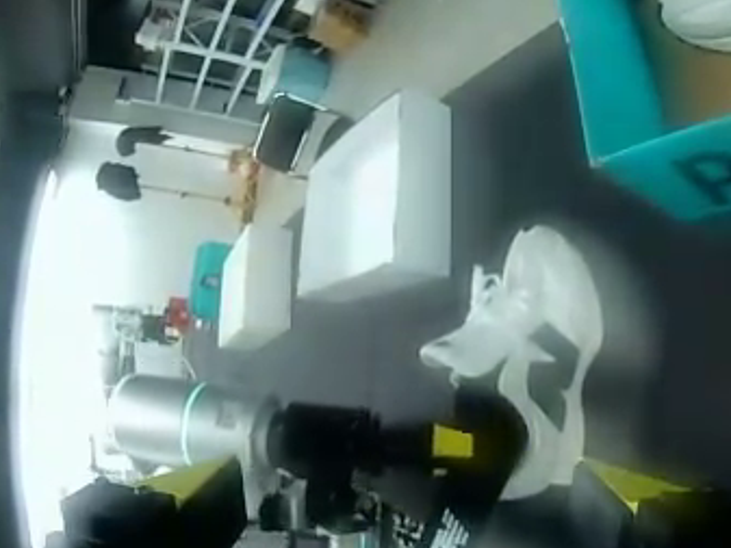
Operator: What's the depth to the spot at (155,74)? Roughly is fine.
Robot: The spot at (155,74) sits about 4.58 meters away.
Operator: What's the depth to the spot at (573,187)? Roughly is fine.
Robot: The spot at (573,187) sits about 0.48 meters away.
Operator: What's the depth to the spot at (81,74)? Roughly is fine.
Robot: The spot at (81,74) sits about 4.21 meters away.
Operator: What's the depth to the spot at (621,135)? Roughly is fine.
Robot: The spot at (621,135) sits about 0.31 meters away.
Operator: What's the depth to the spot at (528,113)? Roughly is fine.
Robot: The spot at (528,113) sits about 0.56 meters away.
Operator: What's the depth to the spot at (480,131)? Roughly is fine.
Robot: The spot at (480,131) sits about 0.64 meters away.
